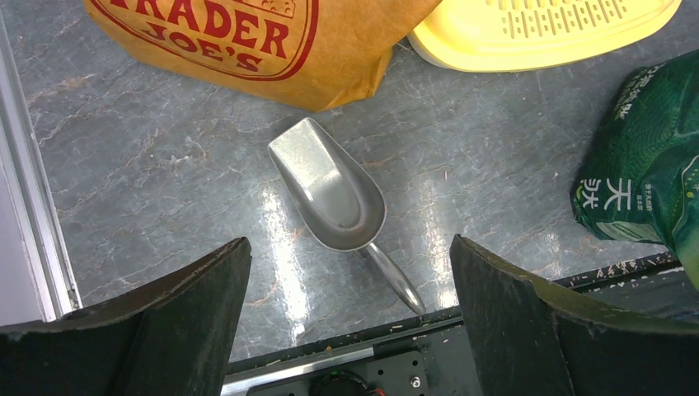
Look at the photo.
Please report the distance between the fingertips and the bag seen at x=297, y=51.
181mm
